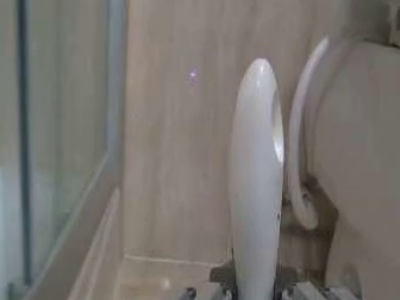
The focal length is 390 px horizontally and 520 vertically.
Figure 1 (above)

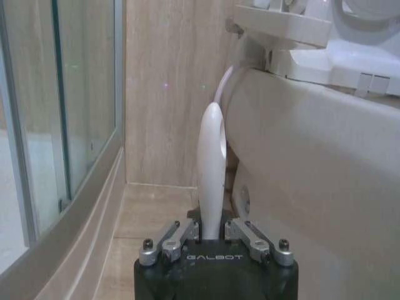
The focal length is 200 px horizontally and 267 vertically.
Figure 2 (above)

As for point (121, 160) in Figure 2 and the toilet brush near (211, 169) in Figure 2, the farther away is point (121, 160) in Figure 2.
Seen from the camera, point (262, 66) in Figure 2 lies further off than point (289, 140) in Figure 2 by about 13.0 cm.
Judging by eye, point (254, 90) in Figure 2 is 48.7 cm from the camera.
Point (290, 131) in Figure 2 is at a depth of 37.9 cm.
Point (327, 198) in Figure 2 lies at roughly 32.1 cm from the camera.
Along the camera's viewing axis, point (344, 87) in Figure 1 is 53.1 cm out.
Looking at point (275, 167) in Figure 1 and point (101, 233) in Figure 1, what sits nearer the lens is point (275, 167) in Figure 1.
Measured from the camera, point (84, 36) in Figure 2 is 48.6 cm away.
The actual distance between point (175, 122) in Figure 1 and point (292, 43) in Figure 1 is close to 25.0 cm.
